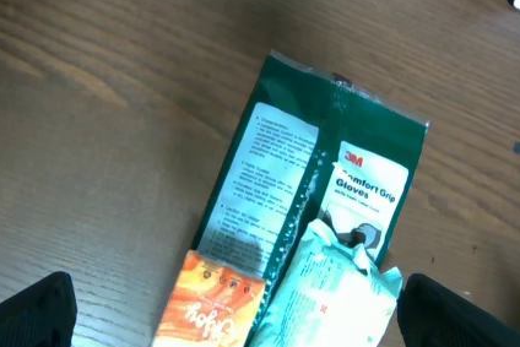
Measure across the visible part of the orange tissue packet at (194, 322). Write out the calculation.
Physical size ≈ 5.0 cm
Endpoints: (164, 310), (244, 342)
Size in the image = sqrt((244 - 164)^2 + (342 - 310)^2) = 86 px
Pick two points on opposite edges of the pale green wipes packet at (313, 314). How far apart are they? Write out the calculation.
Physical size ≈ 7.2 cm
Endpoints: (274, 295), (376, 345)
Size in the image = sqrt((376 - 274)^2 + (345 - 295)^2) = 114 px
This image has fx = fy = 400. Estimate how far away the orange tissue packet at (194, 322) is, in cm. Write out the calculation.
Distance = focal length * physical size / size in the image = 400 * 5.0 / 86 = 23.3 cm
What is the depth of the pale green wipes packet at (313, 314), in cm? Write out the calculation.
Distance = focal length * physical size / size in the image = 400 * 7.2 / 114 = 25.3 cm
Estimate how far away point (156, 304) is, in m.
0.267
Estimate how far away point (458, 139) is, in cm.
32.4
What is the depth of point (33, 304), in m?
0.080
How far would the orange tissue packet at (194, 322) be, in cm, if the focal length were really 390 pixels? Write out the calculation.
Distance = focal length * physical size / size in the image = 390 * 5.0 / 86 = 22.7 cm
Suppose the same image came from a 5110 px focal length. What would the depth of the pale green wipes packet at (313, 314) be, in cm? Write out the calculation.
Distance = focal length * physical size / size in the image = 5110 * 7.2 / 114 = 322.7 cm
